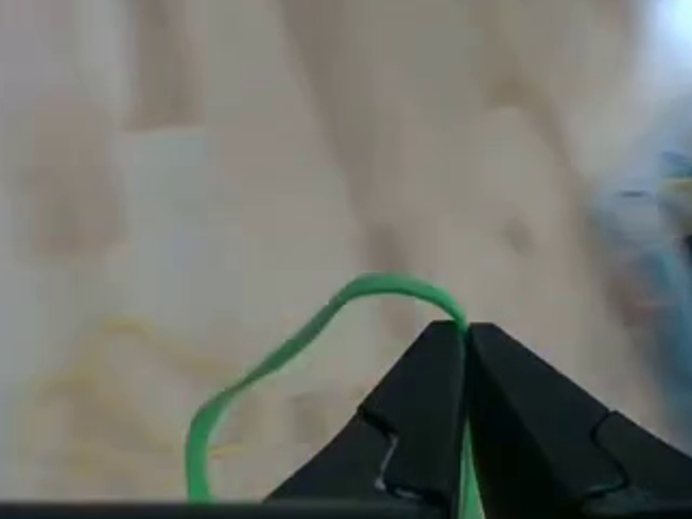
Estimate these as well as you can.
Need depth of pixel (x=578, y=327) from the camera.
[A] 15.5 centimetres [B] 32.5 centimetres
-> B
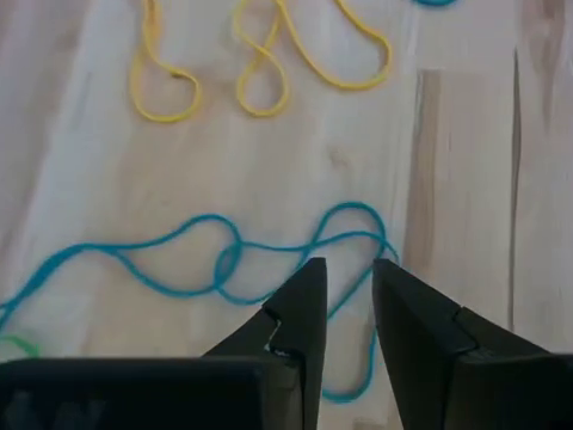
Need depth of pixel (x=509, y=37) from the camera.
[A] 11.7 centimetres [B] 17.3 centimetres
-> B
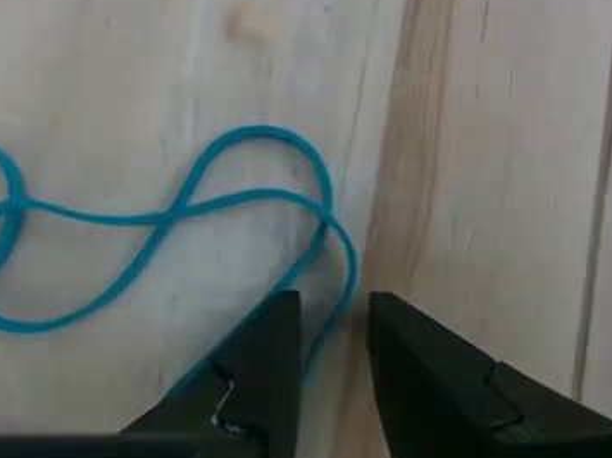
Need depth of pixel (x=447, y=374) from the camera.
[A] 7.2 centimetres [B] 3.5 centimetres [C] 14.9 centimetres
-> A
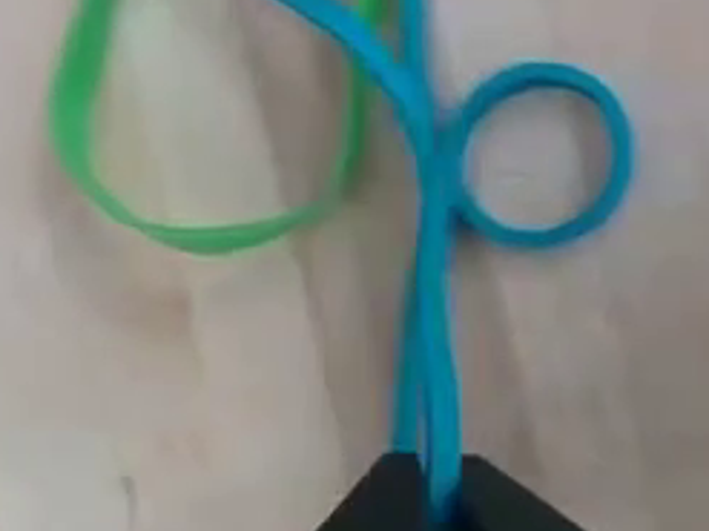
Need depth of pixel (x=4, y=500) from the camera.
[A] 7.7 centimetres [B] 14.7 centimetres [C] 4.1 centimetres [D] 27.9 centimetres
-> B
